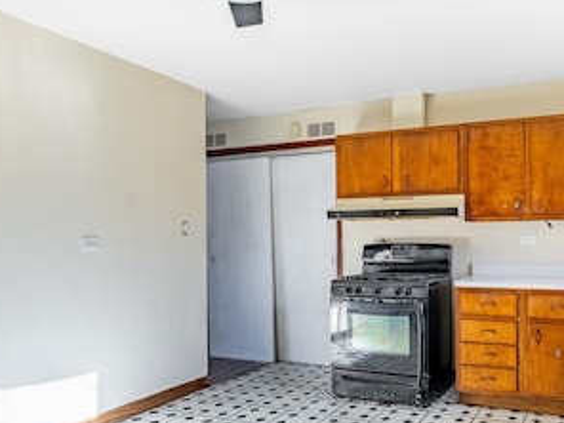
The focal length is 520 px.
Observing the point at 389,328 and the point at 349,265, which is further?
the point at 349,265

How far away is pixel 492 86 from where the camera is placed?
406 cm

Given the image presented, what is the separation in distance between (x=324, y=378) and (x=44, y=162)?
270 centimetres

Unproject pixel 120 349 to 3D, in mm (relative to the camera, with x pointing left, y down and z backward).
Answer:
(1077, 970, -3754)

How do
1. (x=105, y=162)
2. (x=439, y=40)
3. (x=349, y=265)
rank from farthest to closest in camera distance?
(x=349, y=265)
(x=105, y=162)
(x=439, y=40)

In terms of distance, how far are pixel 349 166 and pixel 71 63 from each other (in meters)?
2.09

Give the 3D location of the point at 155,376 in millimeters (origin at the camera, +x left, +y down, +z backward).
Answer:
(909, 1240, -3981)

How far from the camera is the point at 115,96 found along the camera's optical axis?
384cm

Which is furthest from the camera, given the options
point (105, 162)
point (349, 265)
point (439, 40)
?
point (349, 265)

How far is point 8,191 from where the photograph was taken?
3.22 meters

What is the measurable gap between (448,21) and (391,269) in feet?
6.94

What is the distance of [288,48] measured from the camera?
347 centimetres

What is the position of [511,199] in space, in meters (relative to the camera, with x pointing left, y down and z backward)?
(-1.71, -0.09, -3.62)

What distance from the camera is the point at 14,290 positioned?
321 centimetres

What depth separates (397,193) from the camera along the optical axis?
4099 millimetres

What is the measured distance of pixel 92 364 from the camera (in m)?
3.57

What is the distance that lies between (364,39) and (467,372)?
2.37 m

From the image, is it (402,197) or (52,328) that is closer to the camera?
(52,328)

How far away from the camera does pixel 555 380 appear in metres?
3.14

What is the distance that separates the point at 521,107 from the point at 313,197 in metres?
2.03

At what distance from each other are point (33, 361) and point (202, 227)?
1.64m

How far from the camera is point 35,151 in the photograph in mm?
3373
